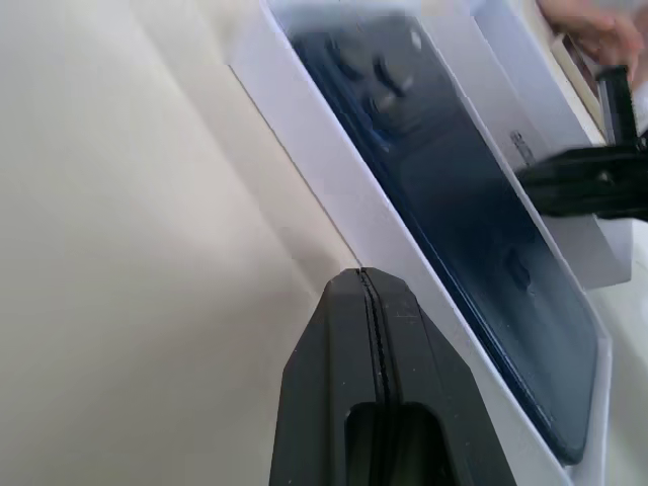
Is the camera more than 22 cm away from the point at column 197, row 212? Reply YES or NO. NO
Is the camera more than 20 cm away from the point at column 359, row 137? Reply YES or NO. NO
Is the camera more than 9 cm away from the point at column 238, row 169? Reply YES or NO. YES
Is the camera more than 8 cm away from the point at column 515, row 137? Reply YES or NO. YES
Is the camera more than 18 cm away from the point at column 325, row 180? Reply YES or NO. NO
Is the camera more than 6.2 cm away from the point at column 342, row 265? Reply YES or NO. YES
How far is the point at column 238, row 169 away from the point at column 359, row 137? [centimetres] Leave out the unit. 3.6
